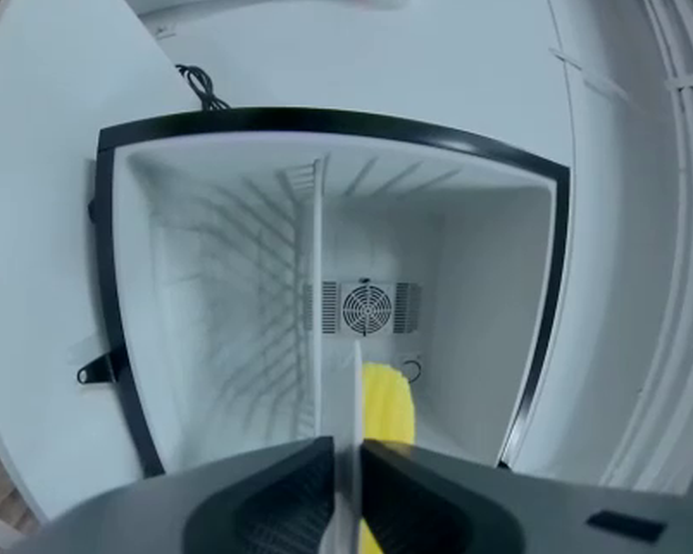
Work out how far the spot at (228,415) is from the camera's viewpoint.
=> ~14.6 inches
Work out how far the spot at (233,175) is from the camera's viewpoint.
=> ~10.5 inches
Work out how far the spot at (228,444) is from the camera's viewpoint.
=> ~12.1 inches
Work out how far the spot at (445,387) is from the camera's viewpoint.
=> ~15.7 inches
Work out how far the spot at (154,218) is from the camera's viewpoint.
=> ~9.1 inches
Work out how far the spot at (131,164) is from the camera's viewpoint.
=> ~7.2 inches
